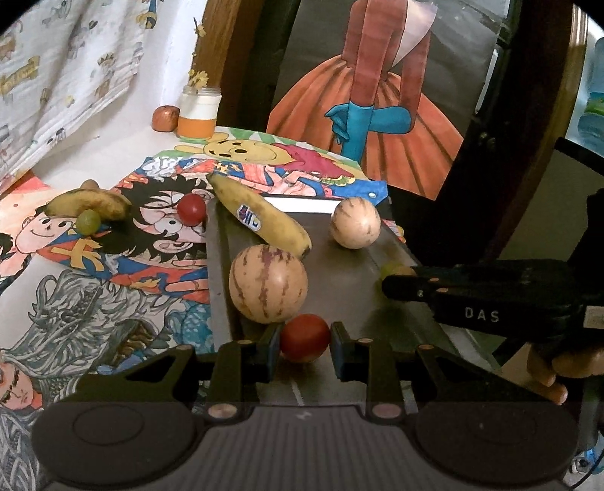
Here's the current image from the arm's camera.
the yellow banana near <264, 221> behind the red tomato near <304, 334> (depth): 11.3 centimeters.
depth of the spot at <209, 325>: 17.5 centimeters.
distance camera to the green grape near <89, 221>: 20.1 centimeters.
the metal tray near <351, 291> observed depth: 24.2 centimeters.
